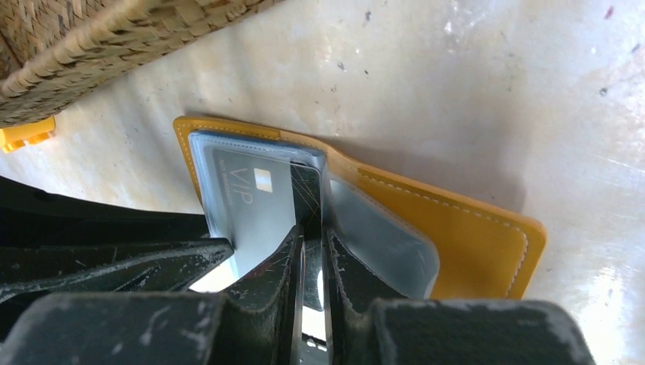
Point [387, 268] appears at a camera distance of 5.0 inches.
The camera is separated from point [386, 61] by 4.1 inches.
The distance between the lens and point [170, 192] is 8.2 inches.
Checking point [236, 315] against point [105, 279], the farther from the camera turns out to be point [105, 279].
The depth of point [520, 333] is 1.2 inches.
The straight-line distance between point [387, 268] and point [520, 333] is 3.8 inches.
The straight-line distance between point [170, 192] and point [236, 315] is 7.5 inches.
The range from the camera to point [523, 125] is 3.7 inches.
